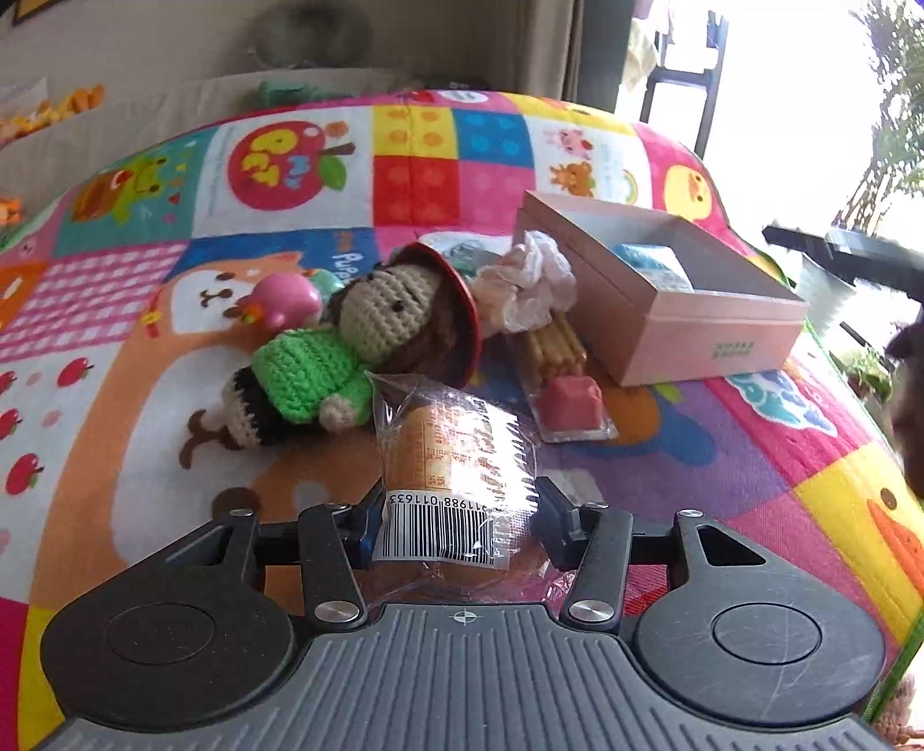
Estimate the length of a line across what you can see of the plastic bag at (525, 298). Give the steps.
True size ≈ 4.9 cm
Edge pixels: (498, 259), (544, 324)
Size in the image = √((544 - 498)² + (324 - 259)²) = 80 px
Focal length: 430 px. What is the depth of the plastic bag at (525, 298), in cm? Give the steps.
Distance = focal length × true size / size in the image = 430 × 4.9 / 80 = 26.3 cm
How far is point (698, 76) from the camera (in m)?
1.940
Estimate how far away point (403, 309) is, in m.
0.188
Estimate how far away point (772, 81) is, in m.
1.502
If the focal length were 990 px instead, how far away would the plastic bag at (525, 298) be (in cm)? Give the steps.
Distance = focal length × true size / size in the image = 990 × 4.9 / 80 = 60.6 cm
